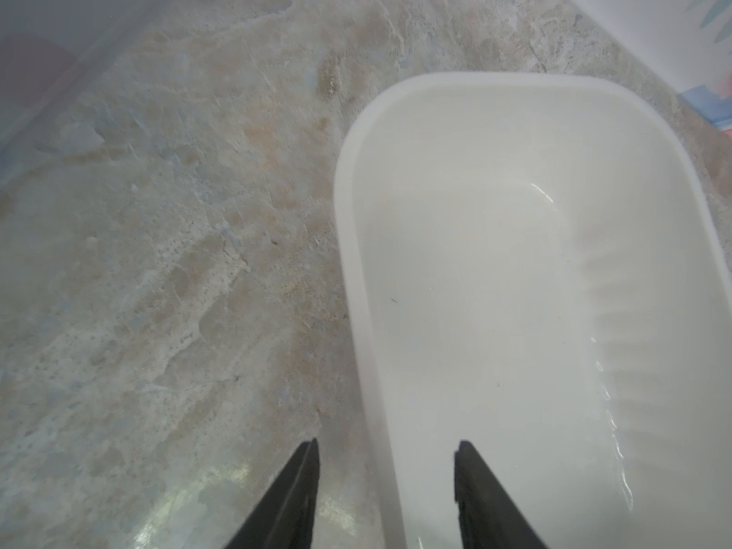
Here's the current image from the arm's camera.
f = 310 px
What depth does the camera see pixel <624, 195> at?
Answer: 0.157 metres
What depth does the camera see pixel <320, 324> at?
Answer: 0.156 metres
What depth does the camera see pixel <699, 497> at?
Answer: 0.132 metres
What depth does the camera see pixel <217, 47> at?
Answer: 0.174 metres
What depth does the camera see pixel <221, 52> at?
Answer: 0.174 metres
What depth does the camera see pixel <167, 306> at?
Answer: 0.147 metres
